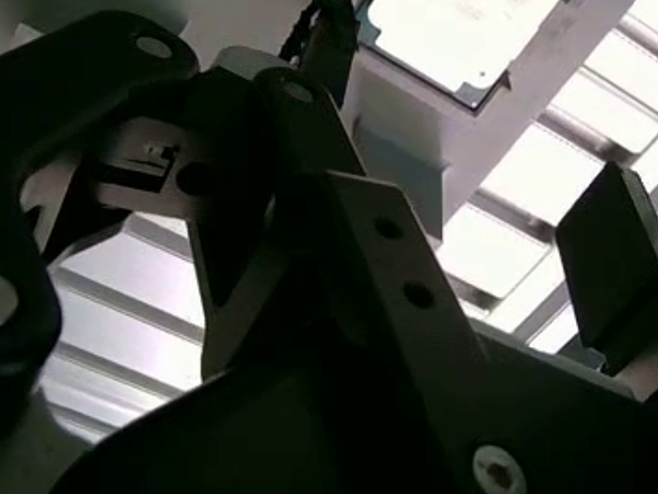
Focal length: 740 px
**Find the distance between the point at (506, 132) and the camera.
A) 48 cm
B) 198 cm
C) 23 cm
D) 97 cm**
C

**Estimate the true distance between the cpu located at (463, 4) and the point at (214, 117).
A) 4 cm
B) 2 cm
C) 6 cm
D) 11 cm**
D

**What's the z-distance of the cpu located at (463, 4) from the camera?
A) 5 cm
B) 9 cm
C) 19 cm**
C

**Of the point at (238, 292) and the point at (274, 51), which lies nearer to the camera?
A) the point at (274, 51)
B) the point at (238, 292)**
B

